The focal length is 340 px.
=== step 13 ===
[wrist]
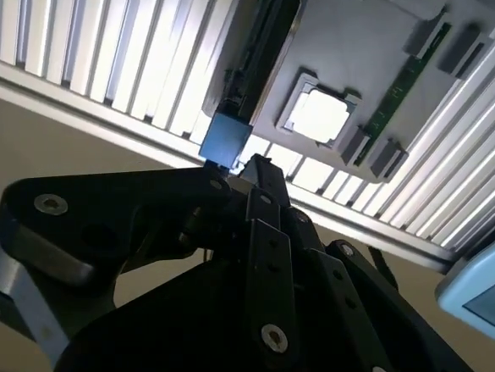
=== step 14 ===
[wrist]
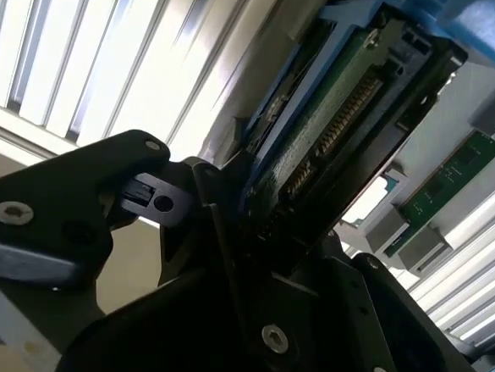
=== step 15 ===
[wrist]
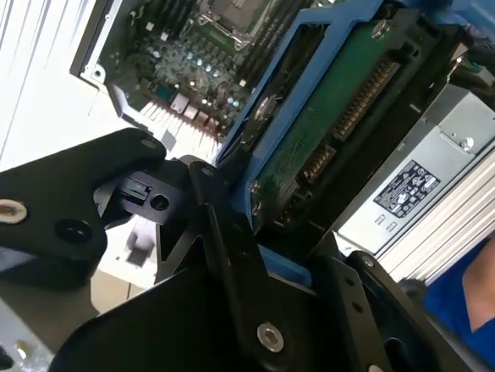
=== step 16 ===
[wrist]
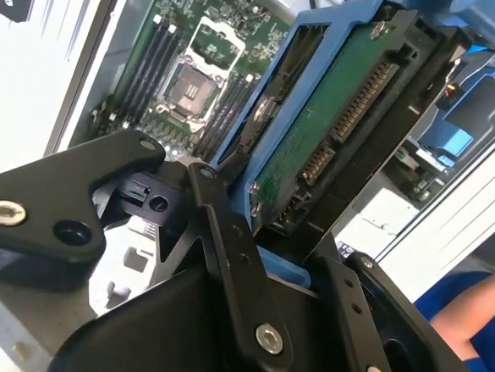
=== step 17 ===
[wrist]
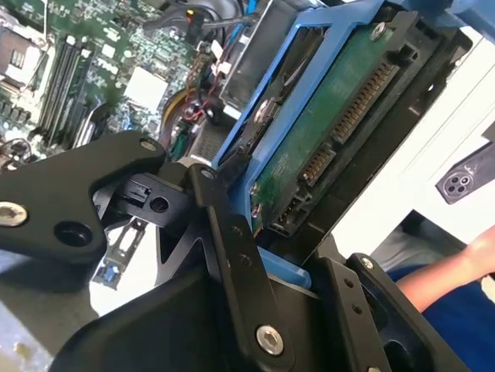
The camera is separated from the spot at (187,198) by 4.2 inches.
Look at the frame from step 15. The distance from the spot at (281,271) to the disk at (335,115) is 2.1 inches.
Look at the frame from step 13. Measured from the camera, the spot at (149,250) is 3.9 inches away.
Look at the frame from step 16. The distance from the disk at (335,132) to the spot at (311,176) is 0.6 inches.
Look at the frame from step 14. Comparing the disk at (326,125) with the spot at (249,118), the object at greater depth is the spot at (249,118).
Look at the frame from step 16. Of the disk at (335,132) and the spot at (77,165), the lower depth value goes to the spot at (77,165).
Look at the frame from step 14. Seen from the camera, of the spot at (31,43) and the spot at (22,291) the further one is the spot at (31,43).
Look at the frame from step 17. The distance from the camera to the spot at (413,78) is 3.7 inches.
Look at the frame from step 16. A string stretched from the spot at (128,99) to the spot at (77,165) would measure 17.1 inches.
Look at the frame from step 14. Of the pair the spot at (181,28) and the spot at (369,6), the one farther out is the spot at (181,28).
